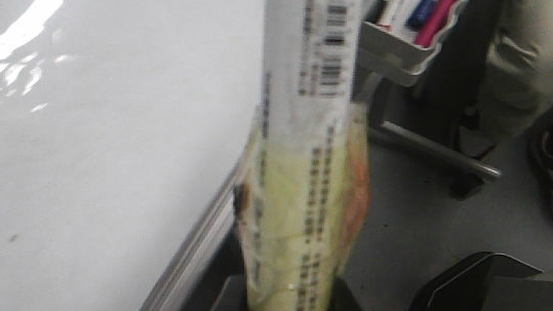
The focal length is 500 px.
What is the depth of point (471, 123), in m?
1.119
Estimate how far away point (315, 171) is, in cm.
8.0
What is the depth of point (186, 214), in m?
0.252
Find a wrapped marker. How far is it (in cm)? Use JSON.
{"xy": [307, 152], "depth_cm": 7.9}
